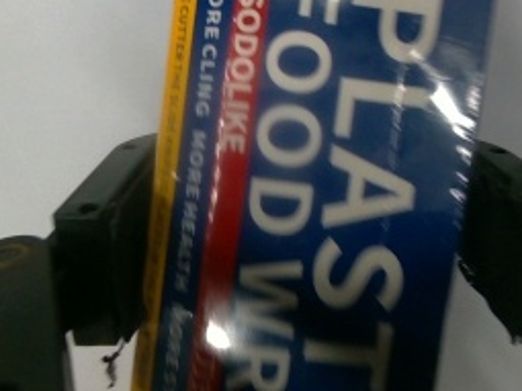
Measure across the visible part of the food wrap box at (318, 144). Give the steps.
Real span ≈ 5.1 cm
Opposite edges: (161, 126), (470, 163)
Span in the image = √((470 − 161)² + (163 − 126)²) = 311 px
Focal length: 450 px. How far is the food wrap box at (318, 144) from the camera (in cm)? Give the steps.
Depth = focal length × real span / span in the image = 450 × 5.1 / 311 = 7.4 cm
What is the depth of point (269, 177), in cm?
7.2
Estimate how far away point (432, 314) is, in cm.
7.0
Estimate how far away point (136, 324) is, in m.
0.080
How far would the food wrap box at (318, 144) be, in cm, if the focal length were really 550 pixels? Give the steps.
Depth = focal length × real span / span in the image = 550 × 5.1 / 311 = 9.0 cm
